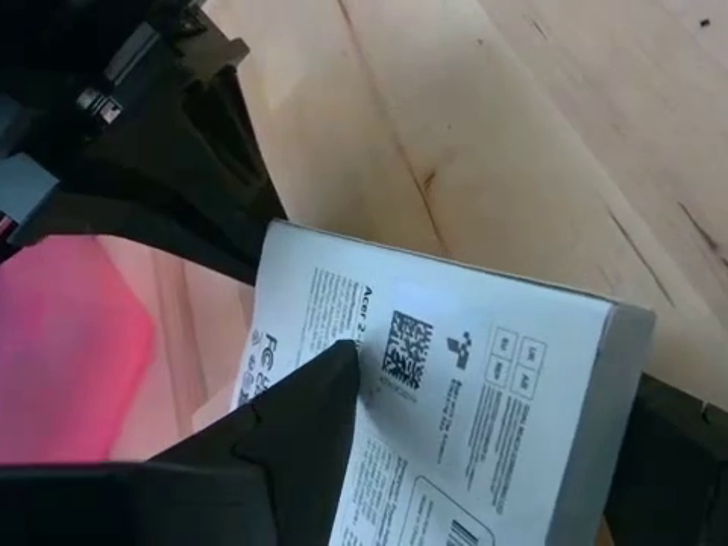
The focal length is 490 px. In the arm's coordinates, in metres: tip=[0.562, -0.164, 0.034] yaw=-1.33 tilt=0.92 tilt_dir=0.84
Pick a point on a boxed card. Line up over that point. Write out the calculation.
Boxed card: pixel (443, 410)
Spot straight below the gripper: (462, 364)
Gap right in the image ≈ 0.005 m (measured in the arm's xy plane; from this camera angle, the point appears left of the landing spot)
Gap up in the image ≈ -0.012 m
Image right, in the arm's axes = (cos(yaw), sin(yaw)) = (cos(-1.33), sin(-1.33)) = (0.238, -0.971)
Image up, in the arm's axes = (-sin(yaw), cos(yaw)) = (0.971, 0.238)
Move = gap right * image right + gap up * image up = 0.005 * (0.238, -0.971) + (-0.012) * (0.971, 0.238) = (-0.010, -0.008) m
Target = tip + move = (0.562, -0.164) + (-0.010, -0.008) = (0.552, -0.172) m
Length of the move = sqrt((-0.010)^2 + (-0.008)^2) = 0.013 m
Lined up already (within 0.02 m)? 0.013 < 0.02, so yes
